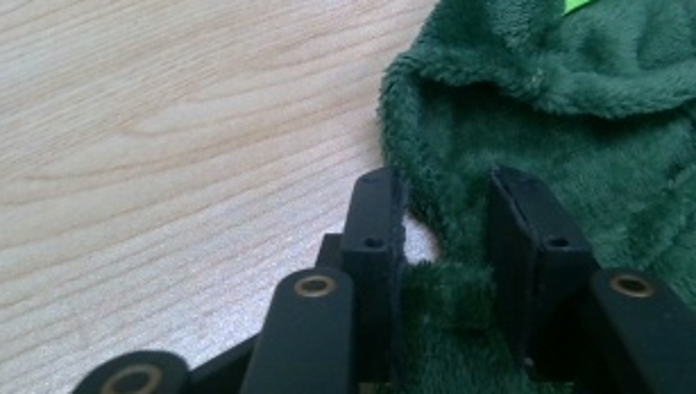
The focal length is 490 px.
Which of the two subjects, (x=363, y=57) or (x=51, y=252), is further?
(x=363, y=57)

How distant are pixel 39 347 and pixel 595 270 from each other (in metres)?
0.102

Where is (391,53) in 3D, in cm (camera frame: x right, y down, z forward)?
(1.2, -3.8, 13.0)

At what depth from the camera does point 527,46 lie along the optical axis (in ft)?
0.324

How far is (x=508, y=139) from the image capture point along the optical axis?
0.334 ft

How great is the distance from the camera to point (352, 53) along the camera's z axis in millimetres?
129

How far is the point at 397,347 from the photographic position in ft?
0.252

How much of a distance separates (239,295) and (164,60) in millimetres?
62

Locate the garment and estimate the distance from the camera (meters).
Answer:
(617, 136), 0.099 meters

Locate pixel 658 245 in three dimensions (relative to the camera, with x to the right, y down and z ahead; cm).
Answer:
(6.0, 0.9, 8.9)

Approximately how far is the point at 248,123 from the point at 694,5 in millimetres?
115

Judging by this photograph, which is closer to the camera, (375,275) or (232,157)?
(375,275)

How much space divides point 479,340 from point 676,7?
3.80 inches

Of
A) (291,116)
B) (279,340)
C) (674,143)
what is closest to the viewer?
(279,340)

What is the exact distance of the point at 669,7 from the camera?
0.111m

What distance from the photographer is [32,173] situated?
0.114 meters

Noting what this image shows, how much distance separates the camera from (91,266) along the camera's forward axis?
4.24 inches

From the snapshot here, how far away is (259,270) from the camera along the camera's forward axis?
10.8 centimetres
